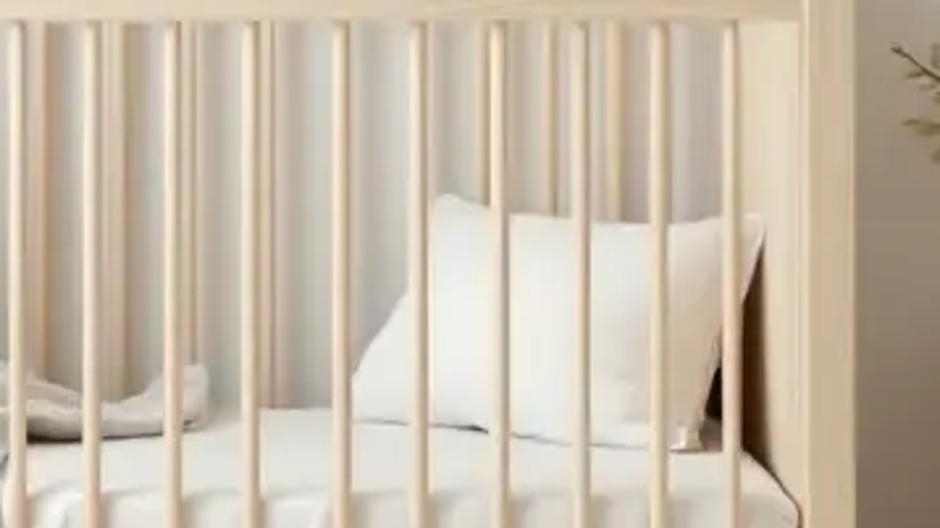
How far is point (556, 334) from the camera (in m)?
3.12
